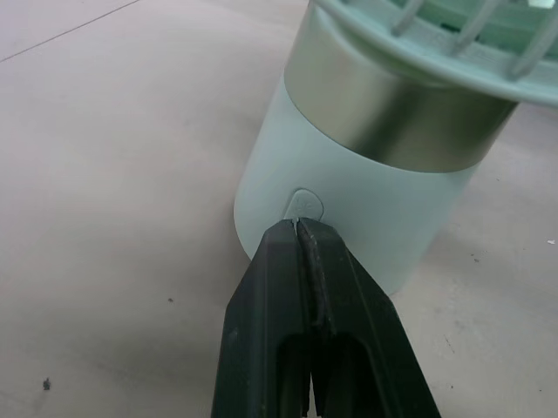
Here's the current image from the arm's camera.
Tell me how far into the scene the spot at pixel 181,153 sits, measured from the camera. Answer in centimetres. 15.7 cm, roughly.
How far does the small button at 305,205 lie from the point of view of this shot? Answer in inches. The camera is 3.9 in from the small button at 305,205.
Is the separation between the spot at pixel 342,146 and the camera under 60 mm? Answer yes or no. no
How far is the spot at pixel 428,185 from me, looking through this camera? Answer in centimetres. 9.0 cm or so.
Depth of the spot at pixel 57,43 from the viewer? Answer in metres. Roughly 0.210 m.
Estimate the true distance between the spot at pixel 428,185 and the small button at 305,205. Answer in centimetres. Somewhere around 3.3 cm.
